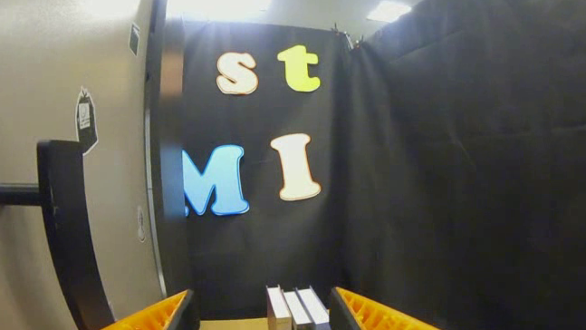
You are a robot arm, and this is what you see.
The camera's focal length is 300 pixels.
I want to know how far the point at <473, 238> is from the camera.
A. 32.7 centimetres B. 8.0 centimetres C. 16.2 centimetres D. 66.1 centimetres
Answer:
D
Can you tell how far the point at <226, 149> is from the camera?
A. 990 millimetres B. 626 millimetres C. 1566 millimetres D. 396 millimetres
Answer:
A
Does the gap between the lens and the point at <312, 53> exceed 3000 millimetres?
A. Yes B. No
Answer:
B
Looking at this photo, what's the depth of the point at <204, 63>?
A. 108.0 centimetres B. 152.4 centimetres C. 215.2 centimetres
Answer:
A
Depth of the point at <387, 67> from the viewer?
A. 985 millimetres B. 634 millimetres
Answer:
A
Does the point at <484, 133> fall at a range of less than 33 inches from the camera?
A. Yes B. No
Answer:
A
